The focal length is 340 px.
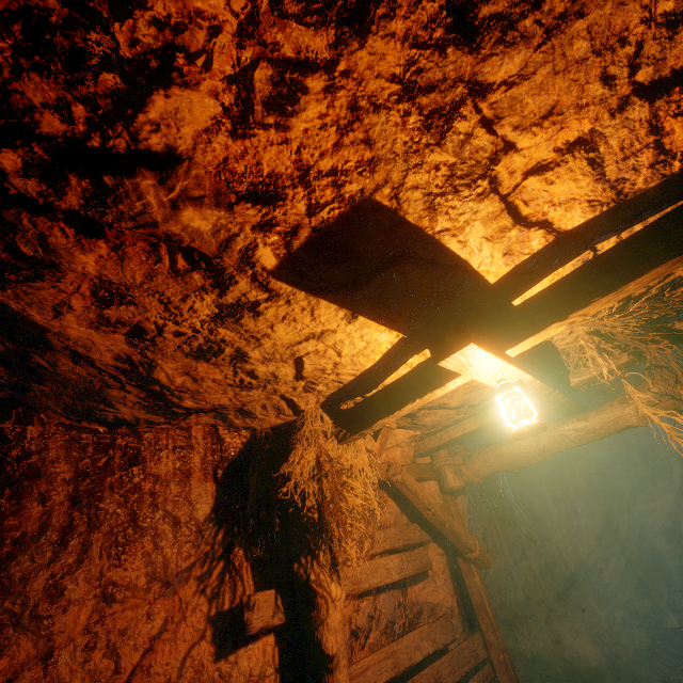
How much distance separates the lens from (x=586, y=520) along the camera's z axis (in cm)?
1026

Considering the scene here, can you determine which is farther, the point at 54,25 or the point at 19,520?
the point at 19,520

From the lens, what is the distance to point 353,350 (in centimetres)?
282

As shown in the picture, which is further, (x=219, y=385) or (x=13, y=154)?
(x=219, y=385)

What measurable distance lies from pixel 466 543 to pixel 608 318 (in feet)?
10.4

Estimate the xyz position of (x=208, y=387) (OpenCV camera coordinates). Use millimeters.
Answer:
(-1040, 363, 2674)

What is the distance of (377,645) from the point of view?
351 centimetres

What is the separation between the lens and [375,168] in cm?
142

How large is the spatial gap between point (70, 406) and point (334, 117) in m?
2.65

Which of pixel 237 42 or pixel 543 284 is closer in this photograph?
pixel 237 42

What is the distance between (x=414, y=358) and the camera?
328 cm

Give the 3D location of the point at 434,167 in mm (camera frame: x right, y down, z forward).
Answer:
(409, -763, 1494)

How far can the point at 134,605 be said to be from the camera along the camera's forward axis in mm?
2473

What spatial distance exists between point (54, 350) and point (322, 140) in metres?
1.93

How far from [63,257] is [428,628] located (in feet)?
15.4

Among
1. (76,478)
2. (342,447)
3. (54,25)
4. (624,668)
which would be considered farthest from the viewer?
(624,668)

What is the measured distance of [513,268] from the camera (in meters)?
2.38

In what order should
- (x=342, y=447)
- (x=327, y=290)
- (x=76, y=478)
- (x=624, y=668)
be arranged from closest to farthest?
(x=327, y=290), (x=76, y=478), (x=342, y=447), (x=624, y=668)

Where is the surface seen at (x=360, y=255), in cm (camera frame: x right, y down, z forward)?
(10, -48, 190)

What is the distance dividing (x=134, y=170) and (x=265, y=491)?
2836mm

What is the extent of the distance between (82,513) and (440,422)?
12.7 feet

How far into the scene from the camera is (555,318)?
231 cm

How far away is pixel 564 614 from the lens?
630 cm
